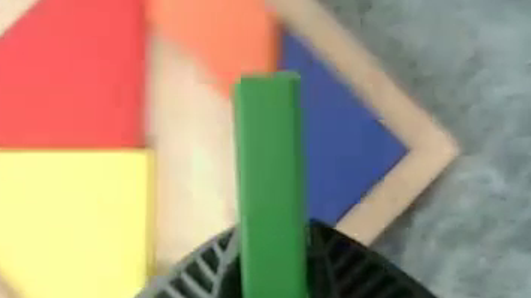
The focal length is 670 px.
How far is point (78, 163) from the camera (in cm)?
18.2
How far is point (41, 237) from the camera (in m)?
0.180
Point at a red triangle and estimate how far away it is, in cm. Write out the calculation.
Position in the image: (59, 84)
Edge pixels: (14, 24), (127, 146)
Size in pixels = √((127 - 14)² + (146 - 24)²) = 166 px
Physical size ≈ 4.6 cm
Distance from the camera = focal length × physical size / size in pixels = 670 × 4.6 / 166 = 18.6 cm
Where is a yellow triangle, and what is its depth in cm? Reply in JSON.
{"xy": [59, 222], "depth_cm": 18.1}
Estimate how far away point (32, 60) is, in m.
0.184
